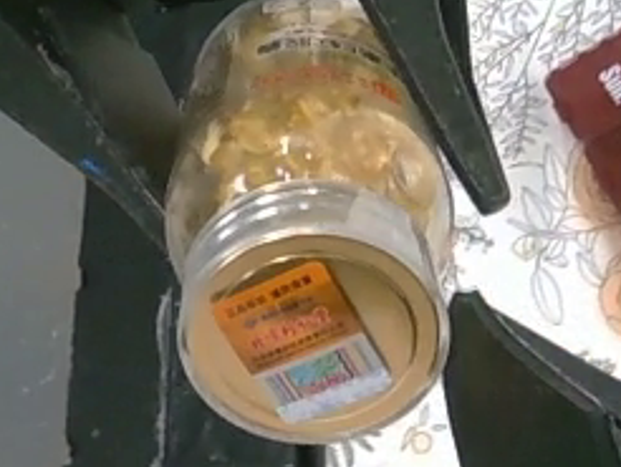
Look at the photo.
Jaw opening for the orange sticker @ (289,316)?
1.9 centimetres.
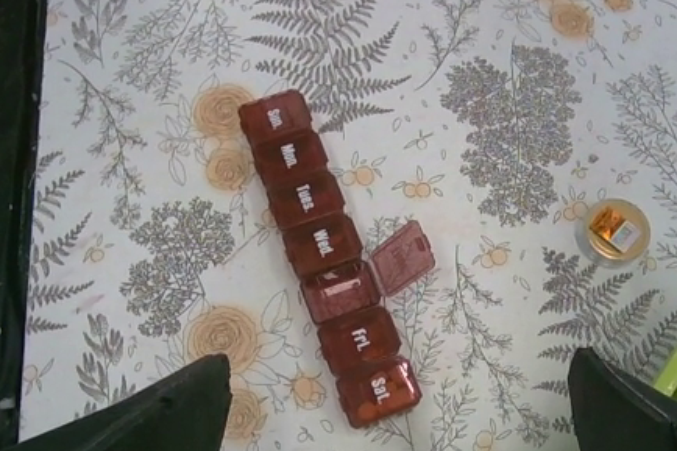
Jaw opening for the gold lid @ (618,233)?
3.7 centimetres.
